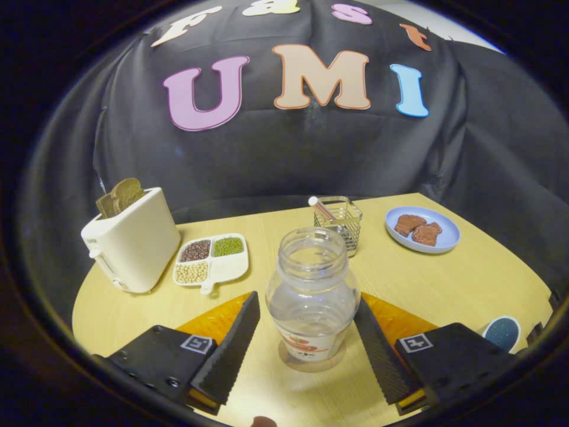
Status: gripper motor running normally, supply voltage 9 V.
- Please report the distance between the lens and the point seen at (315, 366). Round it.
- roughly 0.16 m
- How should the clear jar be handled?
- Grip it gently but firmly around its body and keep it upright, as it may be breakable.
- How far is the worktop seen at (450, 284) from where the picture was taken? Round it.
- roughly 0.23 m
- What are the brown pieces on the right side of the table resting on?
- They are resting on a light blue plate.
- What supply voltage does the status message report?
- The reported supply voltage is 9 V.
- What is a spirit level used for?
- A spirit level is used to check whether a surface is perfectly horizontal or vertical.
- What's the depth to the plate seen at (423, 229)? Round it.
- roughly 0.37 m
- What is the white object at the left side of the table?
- It is a white toaster with brown slices sticking out of the top.
